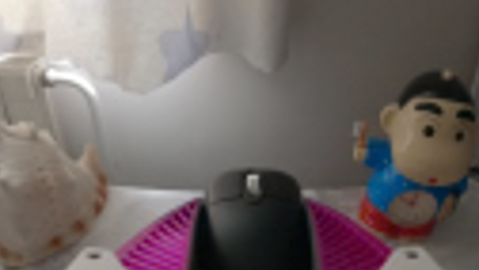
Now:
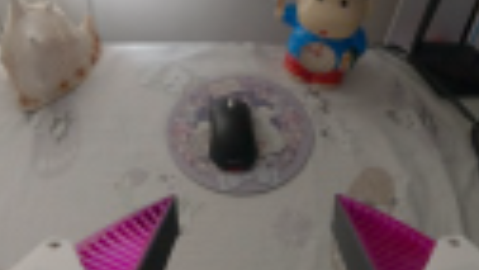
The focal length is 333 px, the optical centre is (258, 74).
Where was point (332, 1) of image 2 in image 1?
[444, 136]
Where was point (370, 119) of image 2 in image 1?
[472, 269]
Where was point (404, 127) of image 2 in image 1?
out of view
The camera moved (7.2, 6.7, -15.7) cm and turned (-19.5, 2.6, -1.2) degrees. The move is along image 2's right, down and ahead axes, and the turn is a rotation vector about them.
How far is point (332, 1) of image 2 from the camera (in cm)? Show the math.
Match in image 1: (444, 136)
Lens distortion: too large to triangulate
Depth by eye ≈ 47.3 cm
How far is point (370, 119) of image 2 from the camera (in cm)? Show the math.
Match in image 1: (472, 269)
Lens distortion: too large to triangulate
Depth by eye ≈ 55.2 cm
